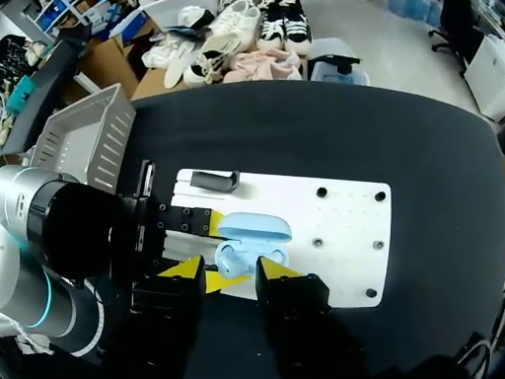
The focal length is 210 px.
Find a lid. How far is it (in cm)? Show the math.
Location: (248, 227)
Opposite edges: (218, 225), (290, 229)
Apparent span = √((290 − 218)² + (229 − 225)²) = 72 px
Real span ≈ 4.4 cm
Depth = focal length × real span ÷ apparent span = 210 × 4.4 ÷ 72 = 12.8 cm
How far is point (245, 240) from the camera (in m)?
0.135
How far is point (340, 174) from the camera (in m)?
0.246
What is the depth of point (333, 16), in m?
1.353
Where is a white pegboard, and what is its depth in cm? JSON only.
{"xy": [348, 218], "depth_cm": 22.0}
